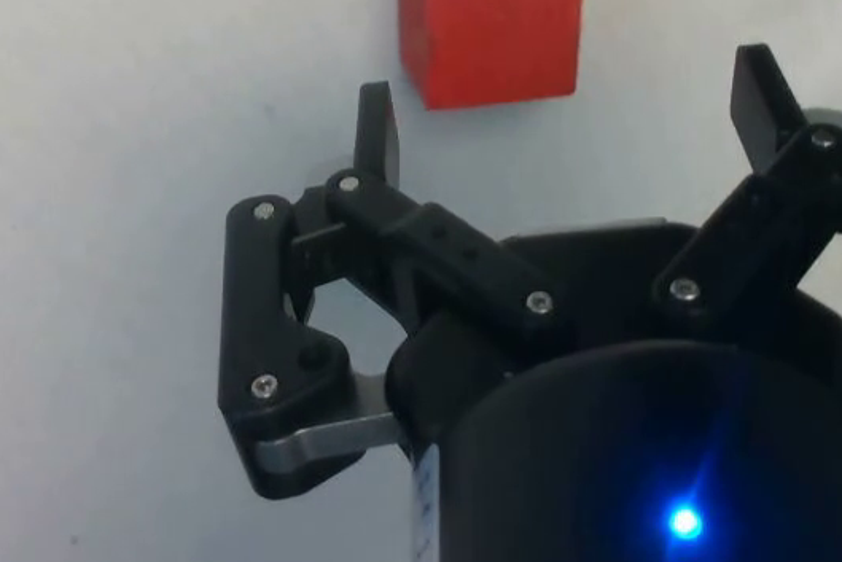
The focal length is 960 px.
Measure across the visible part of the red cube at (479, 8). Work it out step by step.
Physical span ≈ 6.0 cm
Endpoints: (400, 12), (580, 4)
Span in the image = √((580 - 400)² + (12 - 4)²) = 180 px
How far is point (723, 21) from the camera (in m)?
0.368
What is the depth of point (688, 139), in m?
0.389
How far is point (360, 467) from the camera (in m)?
0.429
